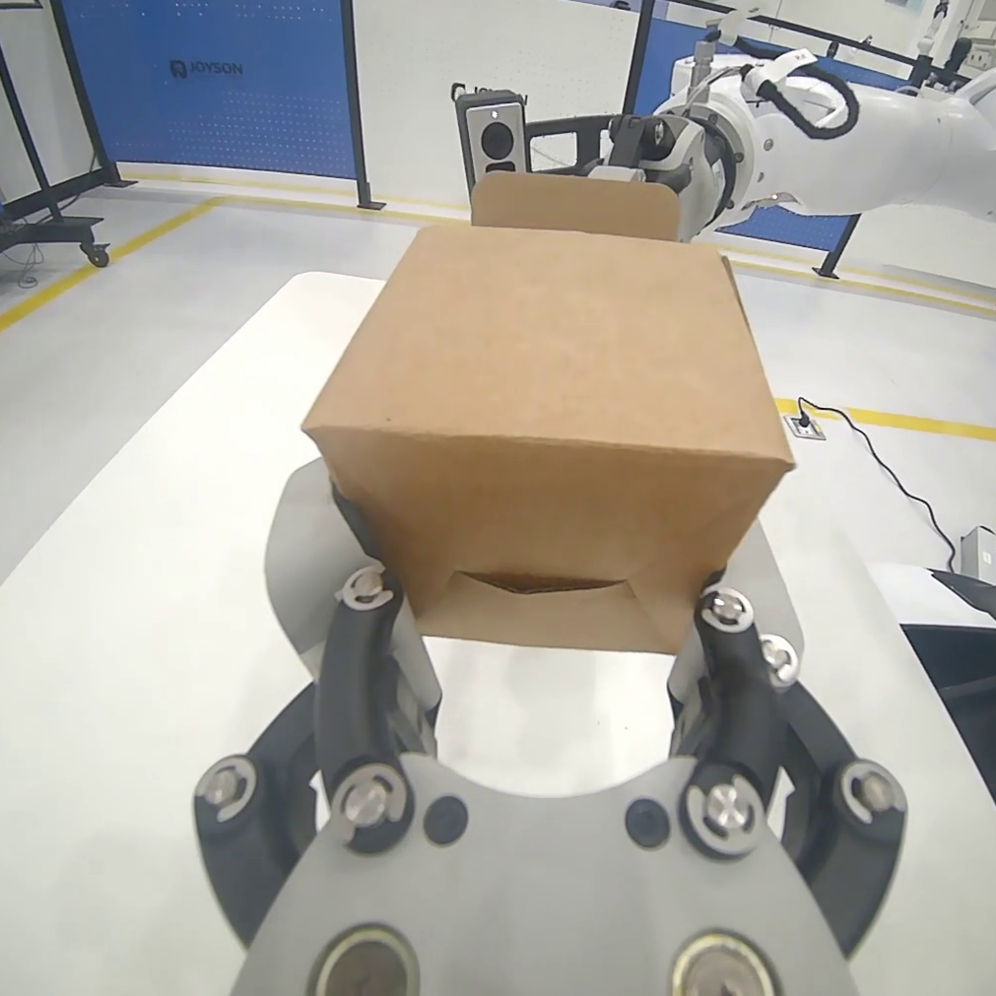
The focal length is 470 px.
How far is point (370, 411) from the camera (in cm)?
7.9
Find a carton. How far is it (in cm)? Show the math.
Location: (548, 394)
Opposite edges: (304, 422), (792, 454)
Apparent span = √((792 - 304)² + (454 - 422)²) = 489 px
Actual span ≈ 8.1 cm
Depth = focal length · actual span / apparent span = 470 · 8.1 / 489 = 7.8 cm
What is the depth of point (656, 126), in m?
0.20
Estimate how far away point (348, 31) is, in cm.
216.2
